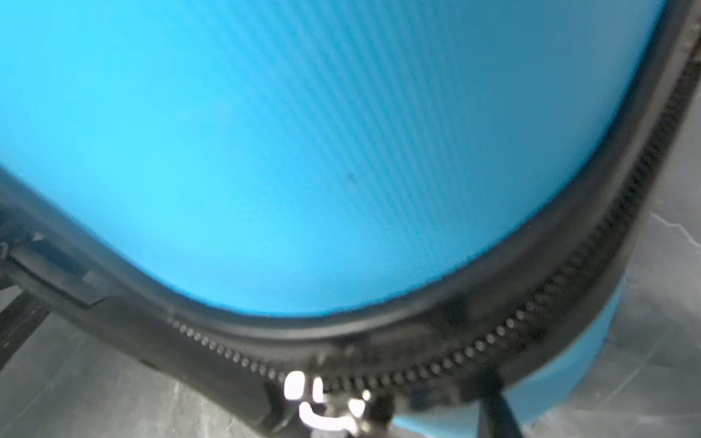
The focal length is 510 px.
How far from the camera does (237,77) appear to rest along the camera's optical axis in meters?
0.050

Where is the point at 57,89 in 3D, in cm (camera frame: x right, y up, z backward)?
(-2.9, 1.3, -5.5)

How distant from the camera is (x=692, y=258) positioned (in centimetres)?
17.4

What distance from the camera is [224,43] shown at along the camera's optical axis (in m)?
0.048

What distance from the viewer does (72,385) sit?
0.845ft

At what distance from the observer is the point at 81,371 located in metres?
0.259

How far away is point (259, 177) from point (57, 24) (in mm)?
23

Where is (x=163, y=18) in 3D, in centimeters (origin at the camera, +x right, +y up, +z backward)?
(-1.6, 1.7, -4.6)

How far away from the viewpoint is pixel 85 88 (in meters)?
0.054

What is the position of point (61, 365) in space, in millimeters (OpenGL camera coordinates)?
(-125, -57, -266)

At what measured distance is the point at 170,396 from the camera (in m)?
0.235

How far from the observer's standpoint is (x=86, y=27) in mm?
48

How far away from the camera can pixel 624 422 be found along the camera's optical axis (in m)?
0.163
